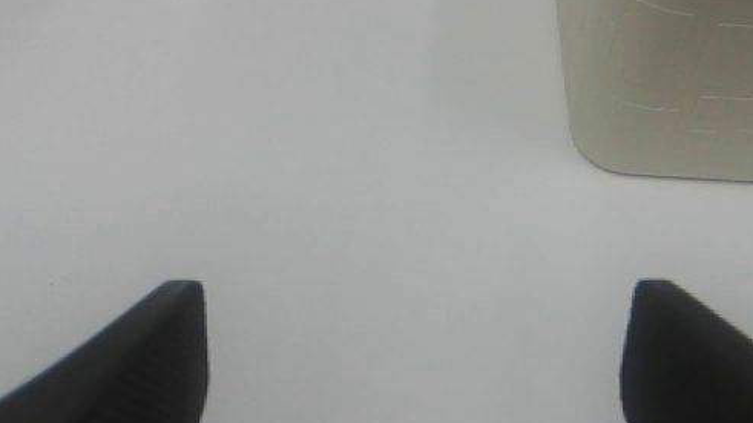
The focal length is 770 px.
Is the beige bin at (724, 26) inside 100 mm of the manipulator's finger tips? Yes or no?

no

